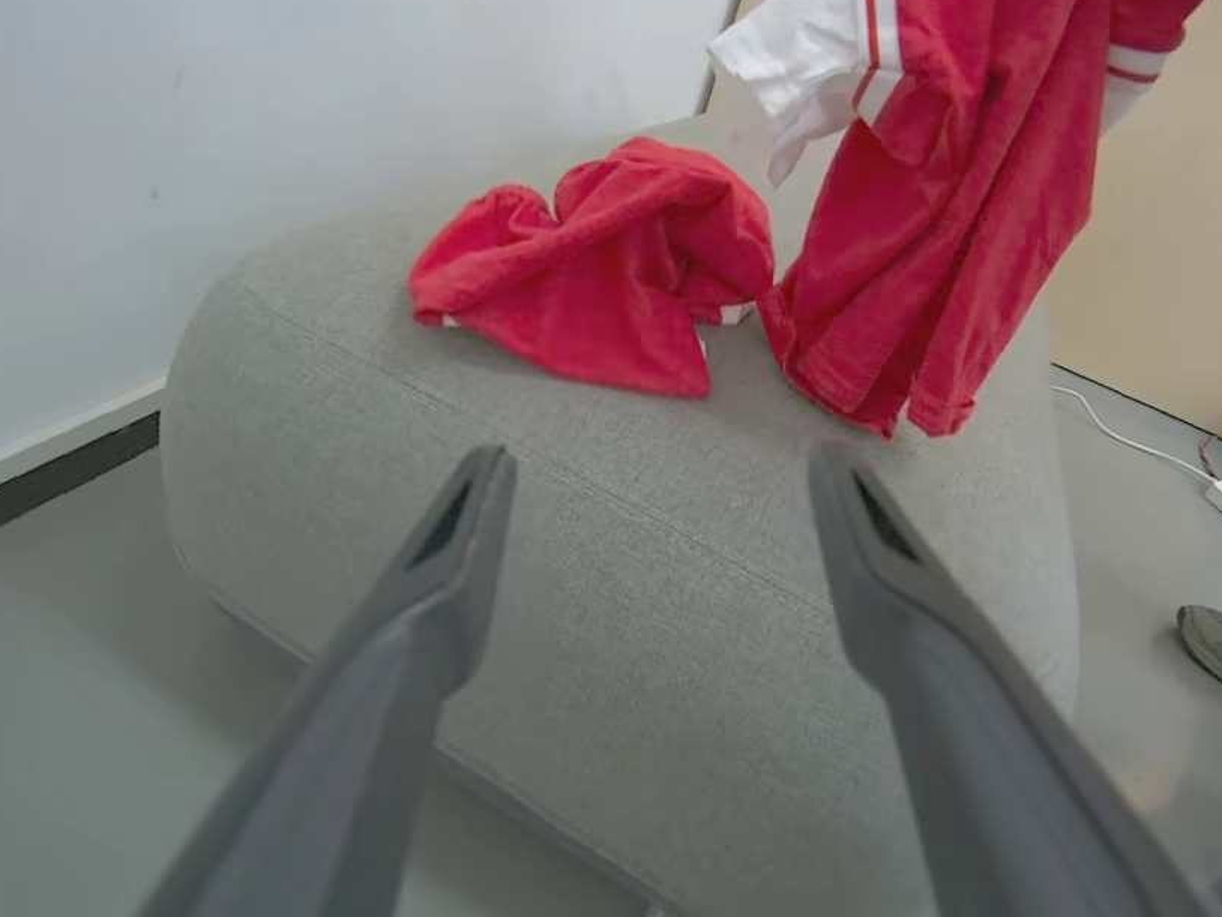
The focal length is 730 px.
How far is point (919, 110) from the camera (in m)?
0.313
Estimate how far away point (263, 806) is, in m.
0.058
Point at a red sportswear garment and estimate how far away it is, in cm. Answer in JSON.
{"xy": [584, 284], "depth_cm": 39.6}
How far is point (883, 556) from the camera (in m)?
0.082
